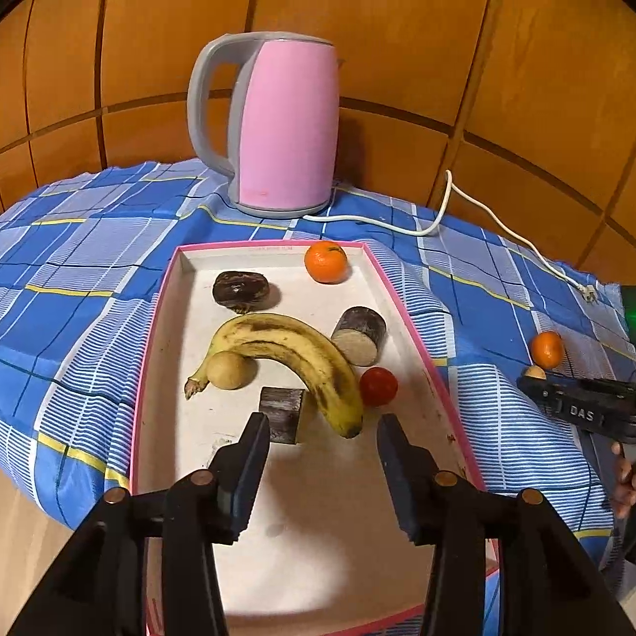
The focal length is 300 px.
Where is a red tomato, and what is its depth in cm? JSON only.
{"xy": [377, 383], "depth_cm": 19.0}
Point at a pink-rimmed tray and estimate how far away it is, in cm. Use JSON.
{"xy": [323, 559], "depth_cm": 13.1}
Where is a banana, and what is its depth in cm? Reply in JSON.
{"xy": [287, 341], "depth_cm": 19.8}
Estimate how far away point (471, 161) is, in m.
0.414
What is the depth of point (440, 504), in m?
0.068
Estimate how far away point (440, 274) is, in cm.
33.3
